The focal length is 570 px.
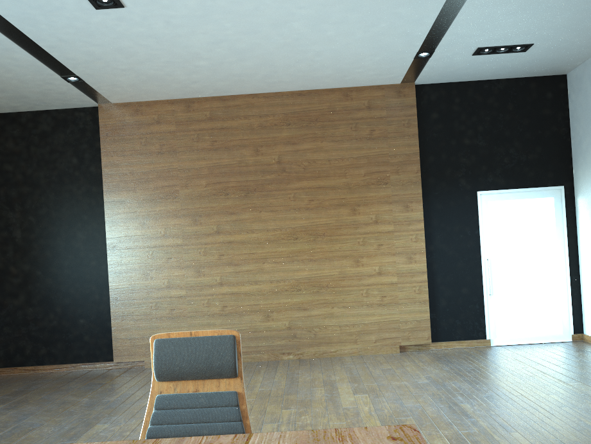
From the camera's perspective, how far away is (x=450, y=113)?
8.06 meters

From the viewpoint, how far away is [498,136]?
8026 millimetres

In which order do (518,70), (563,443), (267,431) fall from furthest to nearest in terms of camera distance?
(518,70) → (267,431) → (563,443)

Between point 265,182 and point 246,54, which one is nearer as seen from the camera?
point 246,54

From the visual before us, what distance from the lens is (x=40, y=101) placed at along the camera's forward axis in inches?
305

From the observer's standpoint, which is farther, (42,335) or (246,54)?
(42,335)

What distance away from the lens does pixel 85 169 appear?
8.10 metres

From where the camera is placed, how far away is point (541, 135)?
26.3ft

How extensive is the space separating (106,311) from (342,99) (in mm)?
4458

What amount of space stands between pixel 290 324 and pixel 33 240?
3.84 m

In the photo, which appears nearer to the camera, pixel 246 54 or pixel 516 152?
pixel 246 54

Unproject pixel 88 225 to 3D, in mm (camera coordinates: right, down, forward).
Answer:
(-2927, 48, 8054)

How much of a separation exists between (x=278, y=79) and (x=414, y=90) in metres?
1.95

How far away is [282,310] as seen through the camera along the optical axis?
25.7 feet

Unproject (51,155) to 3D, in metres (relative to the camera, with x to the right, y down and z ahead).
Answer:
(-3.47, -0.94, 8.12)

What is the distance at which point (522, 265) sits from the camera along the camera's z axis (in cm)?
794

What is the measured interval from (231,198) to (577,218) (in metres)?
4.81

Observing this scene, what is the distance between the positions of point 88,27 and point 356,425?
14.4 ft

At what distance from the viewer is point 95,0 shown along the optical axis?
502 cm

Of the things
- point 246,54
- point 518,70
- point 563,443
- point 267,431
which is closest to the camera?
point 563,443

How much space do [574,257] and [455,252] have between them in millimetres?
1652

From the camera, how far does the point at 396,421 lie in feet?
15.2

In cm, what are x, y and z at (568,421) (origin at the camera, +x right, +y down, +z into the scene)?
(213, 155, 436)
